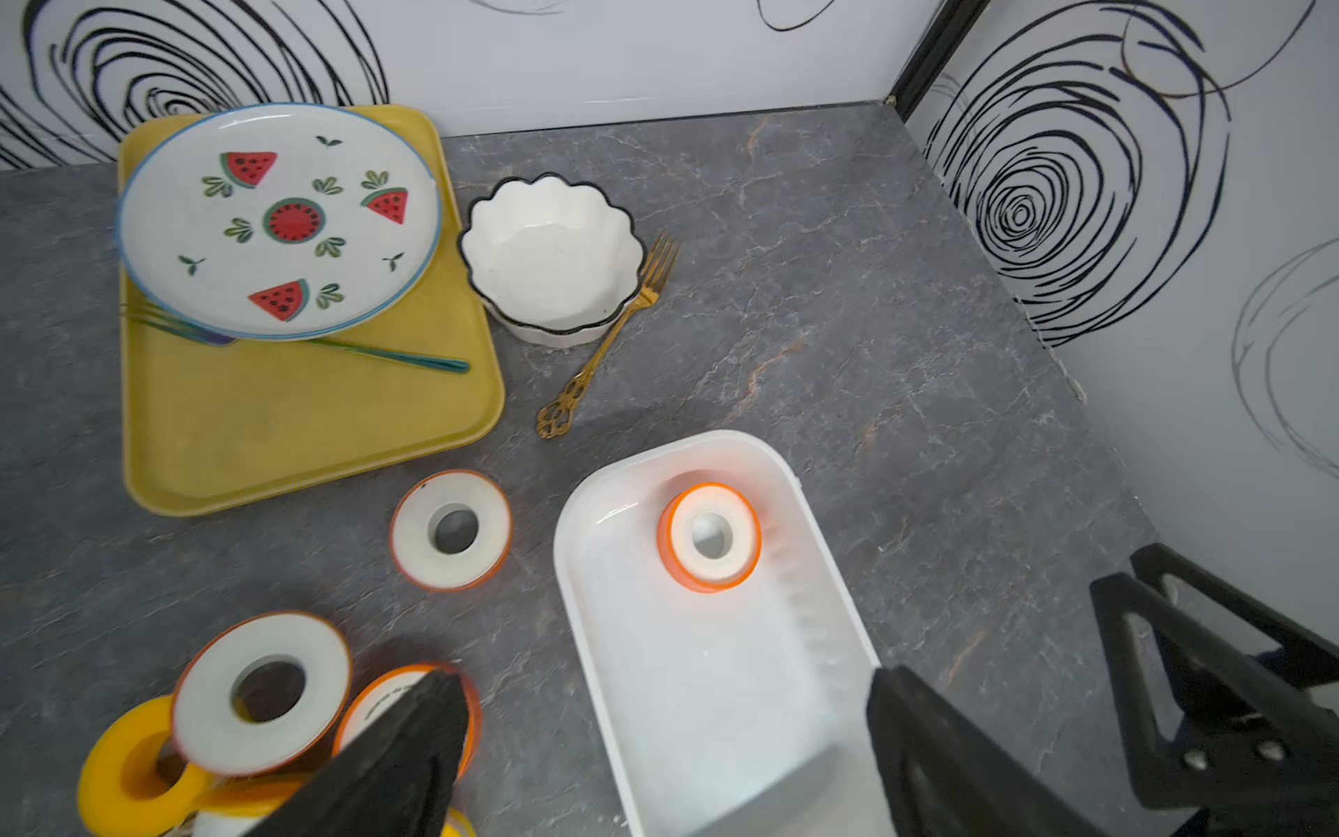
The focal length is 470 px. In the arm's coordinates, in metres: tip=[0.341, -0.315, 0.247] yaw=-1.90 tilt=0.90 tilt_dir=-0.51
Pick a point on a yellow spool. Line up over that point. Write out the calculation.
Yellow spool: pixel (132, 803)
Going straight down, the gripper lands at: (592, 657)
Gap right in the picture ≈ -0.214 m
Gap up in the picture ≈ -0.059 m
Picture right, in the arm's axes = (cos(yaw), sin(yaw)) = (cos(-1.90), sin(-1.90)) = (-0.323, -0.946)
Picture up, in the arm's axes = (-sin(yaw), cos(yaw)) = (0.946, -0.323)
Move = gap right * picture right + gap up * picture up = -0.214 * (-0.323, -0.946) + (-0.059) * (0.946, -0.323) = (0.013, 0.222) m
Target = tip + move = (0.341, -0.315) + (0.013, 0.222) = (0.354, -0.093) m
Distance to move = sqrt(0.013^2 + 0.222^2) = 0.222 m
Lined up before moving (within 0.02 m)? 0.222 >= 0.02, so no
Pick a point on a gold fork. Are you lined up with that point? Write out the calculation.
Gold fork: pixel (555, 416)
Going straight down, the gripper lands at: (592, 657)
Gap right in the picture ≈ -0.033 m
Gap up in the picture ≈ 0.155 m
Picture right, in the arm's axes = (cos(yaw), sin(yaw)) = (cos(-1.90), sin(-1.90)) = (-0.323, -0.946)
Picture up, in the arm's axes = (-sin(yaw), cos(yaw)) = (0.946, -0.323)
Move = gap right * picture right + gap up * picture up = -0.033 * (-0.323, -0.946) + 0.155 * (0.946, -0.323) = (0.157, -0.019) m
Target = tip + move = (0.341, -0.315) + (0.157, -0.019) = (0.498, -0.334) m
Distance to move = sqrt(0.157^2 + (-0.019)^2) = 0.158 m
Lined up (within 0.02 m)? 0.158 >= 0.02, so no
